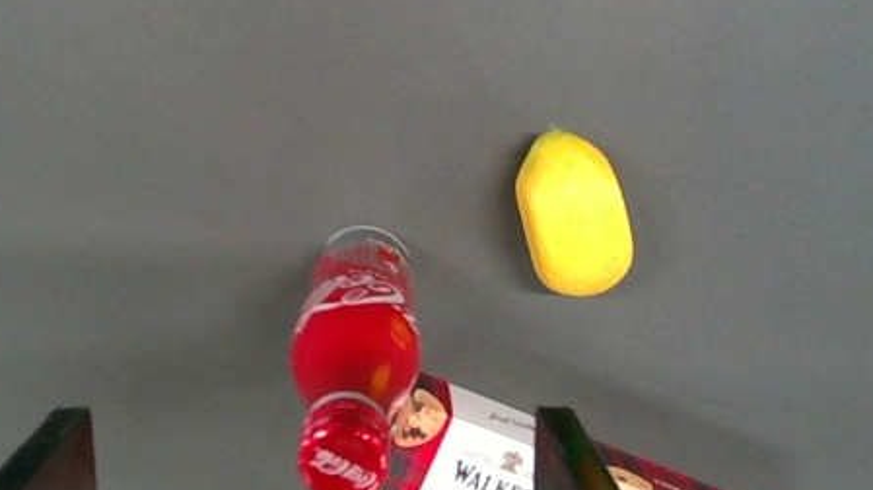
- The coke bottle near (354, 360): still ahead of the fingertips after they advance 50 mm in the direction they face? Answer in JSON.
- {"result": true}
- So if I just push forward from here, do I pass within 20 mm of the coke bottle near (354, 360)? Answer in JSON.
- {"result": false}
